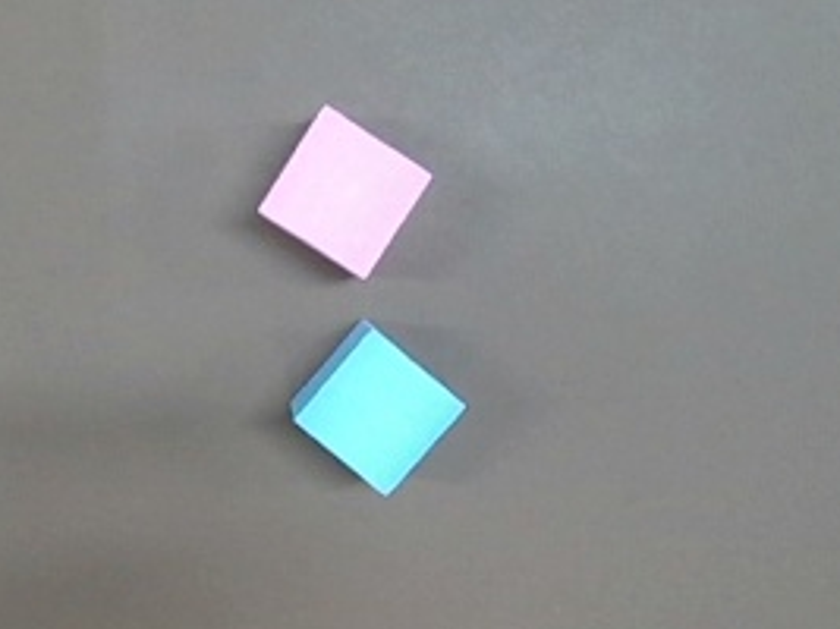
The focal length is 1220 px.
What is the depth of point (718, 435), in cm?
64.7
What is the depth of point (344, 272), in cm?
63.9
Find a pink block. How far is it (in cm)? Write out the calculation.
Pixel: (341, 196)
Edge pixels: (289, 157), (398, 227)
Size in pixels = √((398 − 289)² + (227 − 157)²) = 130 px
Real size ≈ 6.2 cm
Distance = focal length × real size / size in pixels = 1220 × 6.2 / 130 = 58.2 cm
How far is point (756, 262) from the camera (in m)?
0.632
